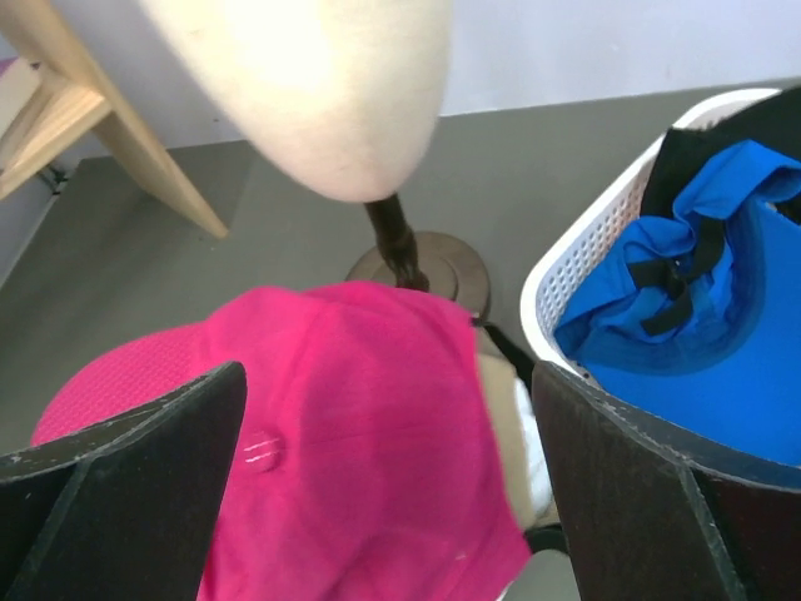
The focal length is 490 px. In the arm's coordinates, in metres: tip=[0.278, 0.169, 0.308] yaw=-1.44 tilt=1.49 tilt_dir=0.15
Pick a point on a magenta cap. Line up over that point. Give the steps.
Magenta cap: pixel (352, 438)
Going straight down, the gripper lands at: (423, 433)
Offset right in the picture ≈ -0.026 m
Offset up in the picture ≈ -0.004 m
Picture right, in the arm's axes = (cos(yaw), sin(yaw)) = (cos(-1.44), sin(-1.44)) = (0.130, -0.991)
Picture up, in the arm's axes = (-sin(yaw), cos(yaw)) = (0.991, 0.130)
Move = offset right * picture right + offset up * picture up = -0.026 * (0.130, -0.991) + (-0.004) * (0.991, 0.130) = (-0.007, 0.025) m
Target = tip + move = (0.278, 0.169) + (-0.007, 0.025) = (0.271, 0.194) m
Distance to move = sqrt((-0.007)^2 + 0.025^2) = 0.026 m
Lined up already (within 0.02 m)? 0.026 >= 0.02, so no
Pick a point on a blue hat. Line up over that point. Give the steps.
Blue hat: pixel (701, 339)
Going straight down, the gripper lands at: (423, 433)
Offset right in the picture ≈ 0.185 m
Offset up in the picture ≈ 0.123 m
Picture right, in the arm's axes = (cos(yaw), sin(yaw)) = (cos(-1.44), sin(-1.44)) = (0.130, -0.991)
Picture up, in the arm's axes = (-sin(yaw), cos(yaw)) = (0.991, 0.130)
Move = offset right * picture right + offset up * picture up = 0.185 * (0.130, -0.991) + 0.123 * (0.991, 0.130) = (0.146, -0.167) m
Target = tip + move = (0.278, 0.169) + (0.146, -0.167) = (0.424, 0.002) m
Distance to move = sqrt(0.146^2 + (-0.167)^2) = 0.222 m
Lined up already (within 0.02 m)? 0.222 >= 0.02, so no
